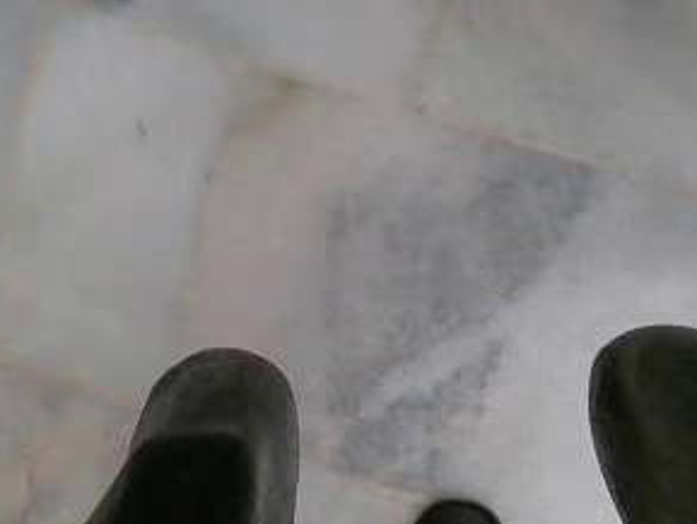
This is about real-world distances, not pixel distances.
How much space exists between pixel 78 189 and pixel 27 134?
0.058 m

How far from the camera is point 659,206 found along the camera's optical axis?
673mm

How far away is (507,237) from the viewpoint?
0.675 m

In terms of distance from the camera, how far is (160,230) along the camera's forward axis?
694 mm

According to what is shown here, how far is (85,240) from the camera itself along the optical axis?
2.290ft

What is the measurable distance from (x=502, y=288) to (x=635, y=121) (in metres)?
0.148

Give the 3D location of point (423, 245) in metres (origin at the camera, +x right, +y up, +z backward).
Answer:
(0.053, 0.010, -0.678)

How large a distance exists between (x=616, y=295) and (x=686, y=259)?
0.053 meters

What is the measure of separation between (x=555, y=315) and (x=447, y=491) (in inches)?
5.55

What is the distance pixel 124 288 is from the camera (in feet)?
2.263

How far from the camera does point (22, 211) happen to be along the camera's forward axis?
2.316 ft

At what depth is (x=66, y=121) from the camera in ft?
2.342

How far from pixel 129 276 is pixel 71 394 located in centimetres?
9.3

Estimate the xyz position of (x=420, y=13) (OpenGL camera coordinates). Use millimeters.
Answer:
(52, 175, -707)

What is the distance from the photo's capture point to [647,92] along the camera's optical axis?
0.686 metres

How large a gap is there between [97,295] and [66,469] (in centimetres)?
12.5

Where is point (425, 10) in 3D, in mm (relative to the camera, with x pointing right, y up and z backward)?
(55, 176, -707)

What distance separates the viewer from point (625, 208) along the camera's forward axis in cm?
67.4
